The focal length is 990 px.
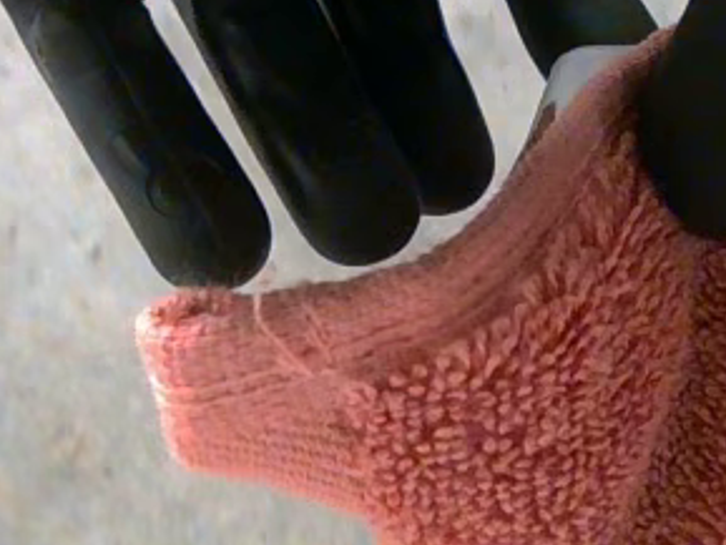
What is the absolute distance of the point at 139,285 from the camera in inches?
29.38

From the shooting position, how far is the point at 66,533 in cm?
71.2

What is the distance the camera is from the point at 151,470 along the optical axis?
72.6 centimetres

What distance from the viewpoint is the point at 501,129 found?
31.65 inches

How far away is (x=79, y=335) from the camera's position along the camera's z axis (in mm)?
736

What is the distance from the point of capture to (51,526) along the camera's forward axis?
2.334 feet

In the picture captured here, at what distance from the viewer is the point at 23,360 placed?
28.68 inches

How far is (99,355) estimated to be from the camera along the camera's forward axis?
73.6cm
